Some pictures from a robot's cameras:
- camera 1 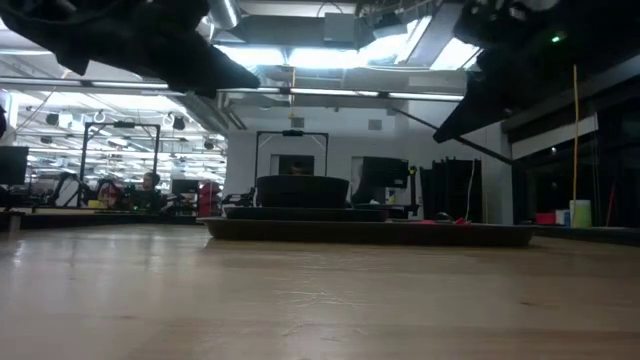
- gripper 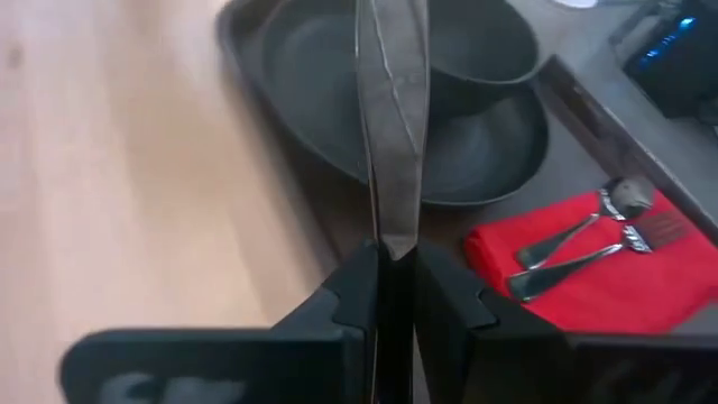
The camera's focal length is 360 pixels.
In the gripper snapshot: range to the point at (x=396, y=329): 8.8 cm
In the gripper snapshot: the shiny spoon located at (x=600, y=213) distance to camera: 31.4 cm
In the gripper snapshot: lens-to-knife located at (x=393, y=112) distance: 8.7 cm
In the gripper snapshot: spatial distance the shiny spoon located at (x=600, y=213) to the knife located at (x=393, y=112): 30.6 cm
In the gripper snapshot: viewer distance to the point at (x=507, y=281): 24.7 cm
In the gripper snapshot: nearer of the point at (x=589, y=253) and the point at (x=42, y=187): the point at (x=42, y=187)
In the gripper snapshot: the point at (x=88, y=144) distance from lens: 23.6 cm
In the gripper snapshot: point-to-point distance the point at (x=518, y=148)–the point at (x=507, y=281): 12.9 cm
